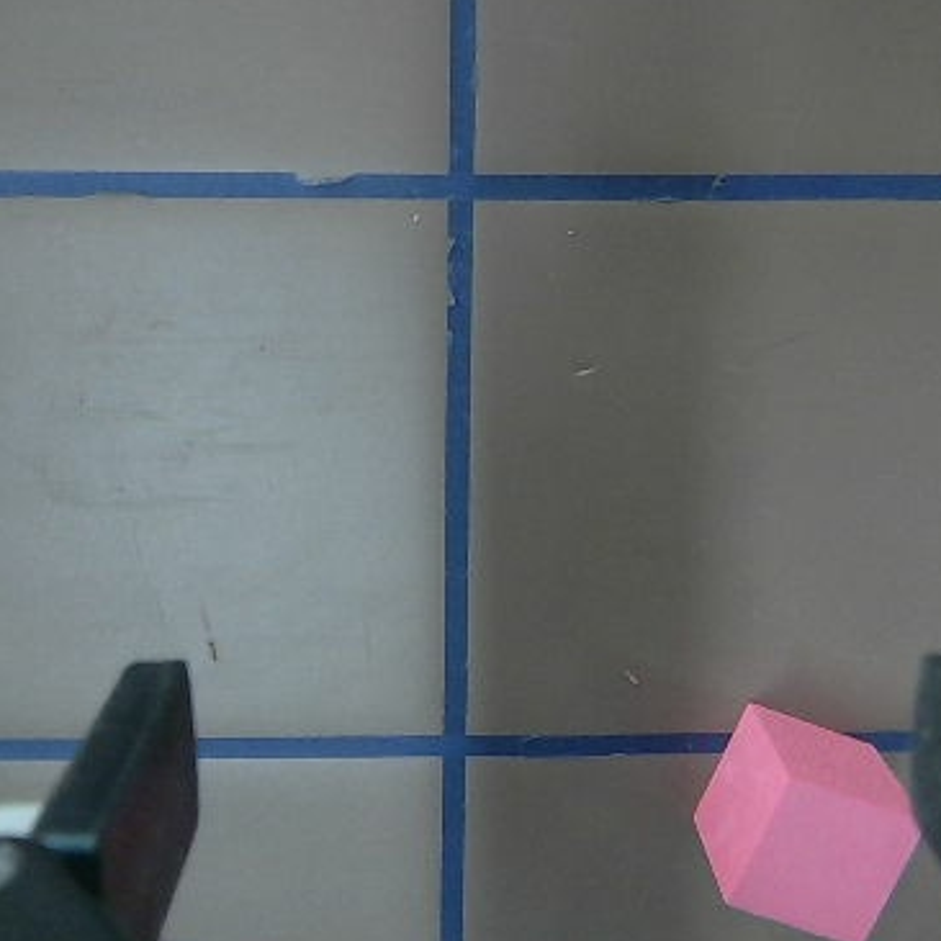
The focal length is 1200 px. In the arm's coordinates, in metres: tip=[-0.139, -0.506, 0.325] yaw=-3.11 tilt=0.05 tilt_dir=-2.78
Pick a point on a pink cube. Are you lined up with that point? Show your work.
Pink cube: pixel (808, 831)
Spot straight below the gripper: (476, 333)
Offset right in the image ≈ 0.121 m
Offset up in the image ≈ -0.184 m
Image right, in the arm's axes = (cos(yaw), sin(yaw)) = (cos(-3.11), sin(-3.11)) = (-1.000, -0.032)
Image up, in the arm's axes = (-sin(yaw), cos(yaw)) = (0.032, -1.000)
Move = offset right × image right + offset up × image up = 0.121 × (-1.000, -0.032) + (-0.184) × (0.032, -1.000) = (-0.127, 0.180) m
Goal = tip + move = (-0.139, -0.506) + (-0.127, 0.180) = (-0.266, -0.326) m
Length of the move = √((-0.127)² + 0.180²) = 0.220 m
Lined up (within 0.02 m)? 0.220 ≥ 0.02, so no
